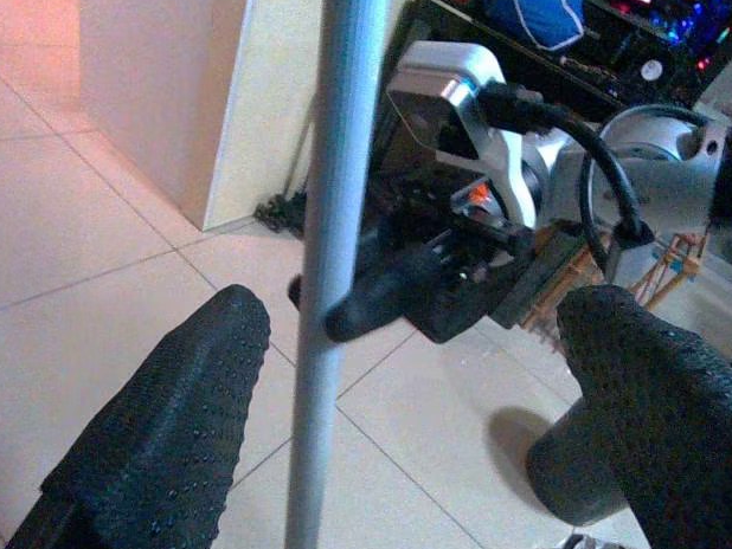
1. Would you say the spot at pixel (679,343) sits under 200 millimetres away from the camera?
Yes.
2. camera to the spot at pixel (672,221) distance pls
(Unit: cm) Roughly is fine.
25 centimetres.
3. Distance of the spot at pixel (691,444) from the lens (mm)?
66 millimetres.
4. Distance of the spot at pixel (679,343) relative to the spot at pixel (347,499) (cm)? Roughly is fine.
87 centimetres.
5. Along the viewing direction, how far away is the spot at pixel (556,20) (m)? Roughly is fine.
1.04 metres.
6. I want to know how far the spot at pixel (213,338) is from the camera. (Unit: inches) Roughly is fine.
3 inches.
